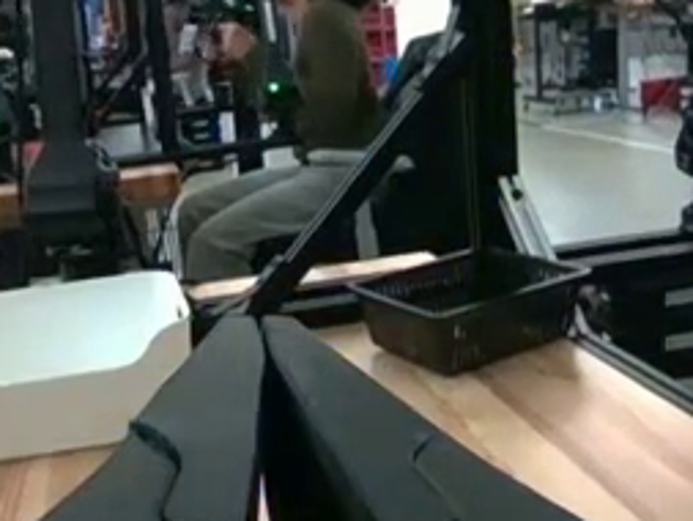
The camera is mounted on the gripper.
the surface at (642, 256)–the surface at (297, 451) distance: 82.7 centimeters.
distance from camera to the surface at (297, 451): 8.3 centimeters.
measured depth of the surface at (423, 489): 6.7 centimeters.
